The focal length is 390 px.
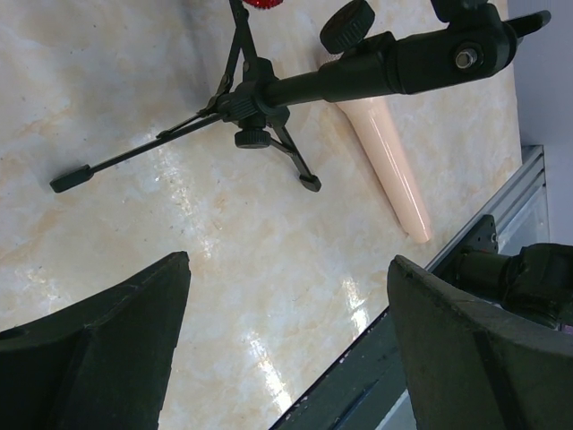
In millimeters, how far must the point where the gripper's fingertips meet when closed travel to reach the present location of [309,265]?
208

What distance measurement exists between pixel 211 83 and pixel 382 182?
0.647ft

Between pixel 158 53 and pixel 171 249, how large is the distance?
0.130 m

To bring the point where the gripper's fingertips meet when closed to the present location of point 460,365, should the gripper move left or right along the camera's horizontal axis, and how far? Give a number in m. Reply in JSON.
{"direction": "right", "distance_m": 0.039}

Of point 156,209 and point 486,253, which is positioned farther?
point 486,253

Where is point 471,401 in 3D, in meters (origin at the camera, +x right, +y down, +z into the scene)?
(0.039, 0.039, 0.080)

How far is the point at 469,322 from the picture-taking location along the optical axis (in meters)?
0.084

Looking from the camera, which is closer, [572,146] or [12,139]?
[12,139]

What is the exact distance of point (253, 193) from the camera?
30.7 centimetres

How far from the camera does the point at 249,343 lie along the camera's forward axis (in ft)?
1.055

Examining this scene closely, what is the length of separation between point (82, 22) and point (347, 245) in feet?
0.921

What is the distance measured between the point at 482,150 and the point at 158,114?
18.01 inches

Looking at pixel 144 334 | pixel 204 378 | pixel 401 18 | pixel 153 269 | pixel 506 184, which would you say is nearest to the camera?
pixel 144 334

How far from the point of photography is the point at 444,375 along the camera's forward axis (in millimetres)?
94

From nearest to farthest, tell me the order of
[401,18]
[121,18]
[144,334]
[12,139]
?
1. [144,334]
2. [12,139]
3. [121,18]
4. [401,18]

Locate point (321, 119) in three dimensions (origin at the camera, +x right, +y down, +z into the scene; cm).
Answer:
(3.1, -8.4, 34.3)

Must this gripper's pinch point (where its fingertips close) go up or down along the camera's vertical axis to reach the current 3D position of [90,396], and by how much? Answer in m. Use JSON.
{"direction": "down", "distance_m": 0.017}

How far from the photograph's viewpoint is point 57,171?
220 mm

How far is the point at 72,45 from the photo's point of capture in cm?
21.7

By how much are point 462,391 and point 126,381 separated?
7.8 cm

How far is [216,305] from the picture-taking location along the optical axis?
297mm

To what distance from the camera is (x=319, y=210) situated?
1.161ft

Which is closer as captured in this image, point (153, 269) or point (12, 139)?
point (153, 269)

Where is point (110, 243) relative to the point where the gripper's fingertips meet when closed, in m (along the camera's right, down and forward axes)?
(-0.111, -0.002, 0.094)

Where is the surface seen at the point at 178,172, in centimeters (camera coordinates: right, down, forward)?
(-7.4, -2.9, 26.6)

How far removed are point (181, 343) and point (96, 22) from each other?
217 millimetres

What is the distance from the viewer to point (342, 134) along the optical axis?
1.186 feet
